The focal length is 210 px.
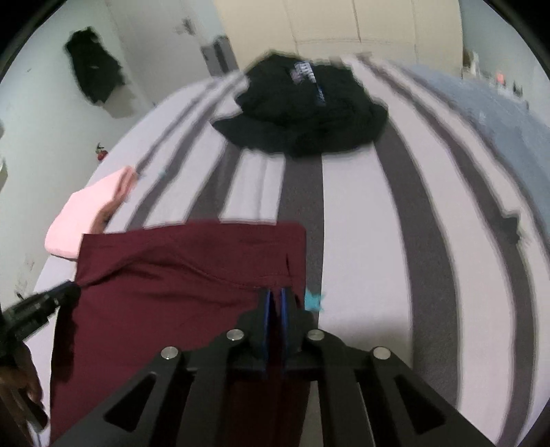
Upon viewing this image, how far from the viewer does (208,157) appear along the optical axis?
0.871 feet

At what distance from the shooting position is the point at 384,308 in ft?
0.381

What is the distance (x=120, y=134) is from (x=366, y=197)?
227.9 centimetres

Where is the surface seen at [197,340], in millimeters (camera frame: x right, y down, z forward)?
(-51, 66, 121)

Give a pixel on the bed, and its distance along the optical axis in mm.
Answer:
(360,223), 156 mm

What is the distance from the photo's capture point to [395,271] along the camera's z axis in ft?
0.418

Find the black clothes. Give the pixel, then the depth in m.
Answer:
[303, 113], 0.208 m

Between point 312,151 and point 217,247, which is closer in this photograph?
point 217,247

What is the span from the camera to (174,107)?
1.704 feet

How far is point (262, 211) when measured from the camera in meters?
0.186

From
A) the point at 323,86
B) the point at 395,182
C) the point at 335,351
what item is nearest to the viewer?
the point at 335,351

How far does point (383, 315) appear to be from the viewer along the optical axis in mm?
114

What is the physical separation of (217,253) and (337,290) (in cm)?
8.7

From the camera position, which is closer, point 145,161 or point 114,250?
point 114,250

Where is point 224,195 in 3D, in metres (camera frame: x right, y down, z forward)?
(-0.052, -0.044, 0.211)

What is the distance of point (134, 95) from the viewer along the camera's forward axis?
1.489 m

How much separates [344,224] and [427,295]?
0.083m

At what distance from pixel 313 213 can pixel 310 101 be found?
0.153 metres

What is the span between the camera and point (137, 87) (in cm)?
148.4
